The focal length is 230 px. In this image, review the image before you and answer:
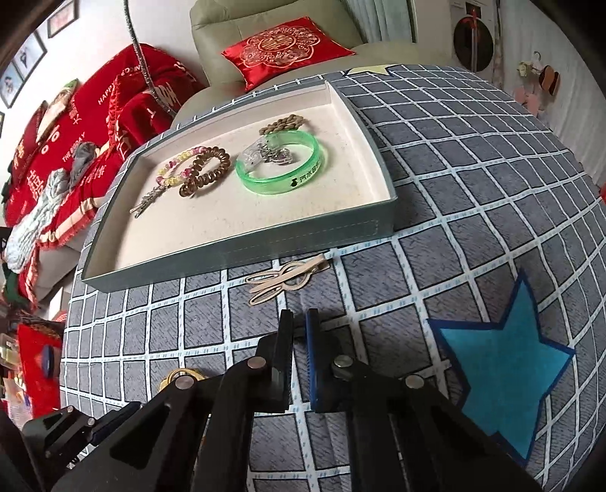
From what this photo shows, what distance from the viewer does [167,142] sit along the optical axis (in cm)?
26.0

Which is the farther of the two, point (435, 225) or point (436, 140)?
point (436, 140)

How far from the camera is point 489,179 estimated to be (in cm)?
13.8

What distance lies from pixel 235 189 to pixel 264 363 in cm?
15.8

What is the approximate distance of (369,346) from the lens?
0.114 metres

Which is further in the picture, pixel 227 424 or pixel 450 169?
pixel 450 169

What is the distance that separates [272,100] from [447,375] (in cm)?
30.9

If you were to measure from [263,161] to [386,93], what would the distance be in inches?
7.88

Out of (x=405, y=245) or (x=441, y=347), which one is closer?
(x=441, y=347)

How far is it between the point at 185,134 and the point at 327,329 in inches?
11.65

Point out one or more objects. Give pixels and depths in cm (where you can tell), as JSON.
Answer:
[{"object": "tray", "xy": [234, 245], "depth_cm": 13.3}, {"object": "beige hair clip", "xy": [286, 278], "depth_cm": 14.3}, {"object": "checked tablecloth", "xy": [455, 189], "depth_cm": 14.4}, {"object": "brown spiral hair tie", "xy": [205, 170]}, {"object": "silver clip", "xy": [145, 202], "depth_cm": 22.6}, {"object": "green bangle", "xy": [282, 168]}]

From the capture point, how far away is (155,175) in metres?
0.266

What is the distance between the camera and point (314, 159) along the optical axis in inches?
6.65

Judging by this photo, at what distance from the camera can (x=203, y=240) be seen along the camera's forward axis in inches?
6.96

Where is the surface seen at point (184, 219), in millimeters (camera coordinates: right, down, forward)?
(-103, -36, 196)

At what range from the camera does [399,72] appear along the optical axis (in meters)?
0.266

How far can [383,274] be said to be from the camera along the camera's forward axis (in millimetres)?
130

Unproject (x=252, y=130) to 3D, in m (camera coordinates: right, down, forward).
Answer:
(-0.053, -0.153, 0.245)
